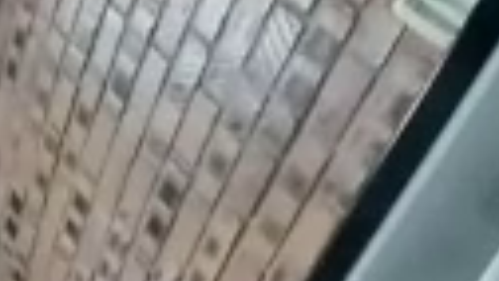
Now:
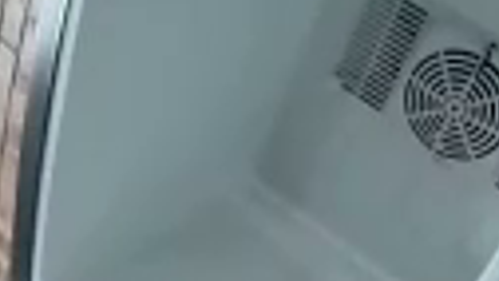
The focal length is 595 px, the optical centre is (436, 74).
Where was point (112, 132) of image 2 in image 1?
[455, 174]
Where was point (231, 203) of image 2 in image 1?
[469, 238]
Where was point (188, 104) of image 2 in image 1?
[495, 150]
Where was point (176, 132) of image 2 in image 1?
[476, 174]
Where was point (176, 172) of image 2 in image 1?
[458, 209]
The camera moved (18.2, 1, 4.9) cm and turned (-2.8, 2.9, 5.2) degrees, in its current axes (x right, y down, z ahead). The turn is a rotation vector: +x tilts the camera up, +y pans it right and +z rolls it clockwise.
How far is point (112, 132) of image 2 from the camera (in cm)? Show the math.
Same point in image 1: (455, 174)
Lens distortion: too large to triangulate
Depth by eye ≈ 31.6 cm
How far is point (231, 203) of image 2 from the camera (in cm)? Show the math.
Same point in image 1: (469, 238)
Lens distortion: too large to triangulate
Depth by eye ≈ 46.8 cm
